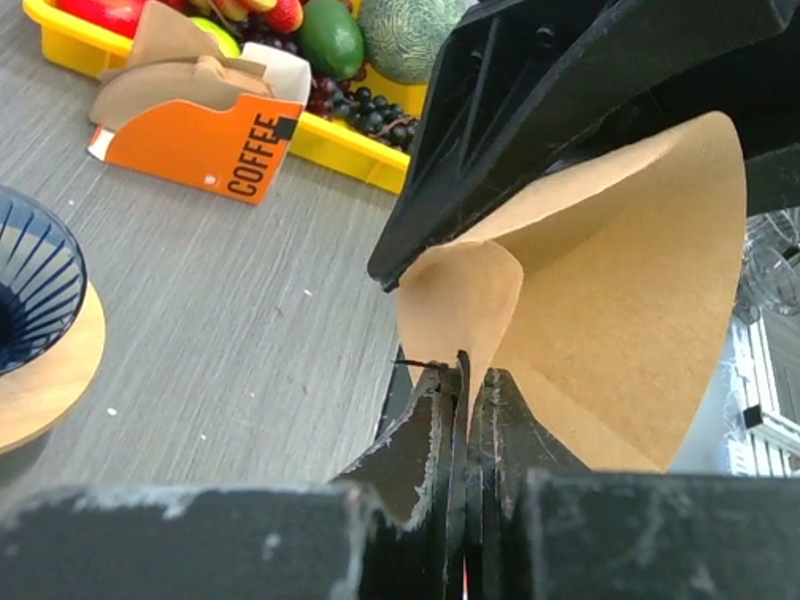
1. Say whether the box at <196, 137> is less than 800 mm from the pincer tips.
yes
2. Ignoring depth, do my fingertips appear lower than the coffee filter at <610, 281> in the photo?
yes
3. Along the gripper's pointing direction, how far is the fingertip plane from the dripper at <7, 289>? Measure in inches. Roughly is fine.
4 in
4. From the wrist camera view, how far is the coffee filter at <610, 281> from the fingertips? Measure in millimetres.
41 mm
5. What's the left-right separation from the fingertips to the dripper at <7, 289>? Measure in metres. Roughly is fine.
left by 0.22 m
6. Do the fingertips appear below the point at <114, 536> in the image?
no
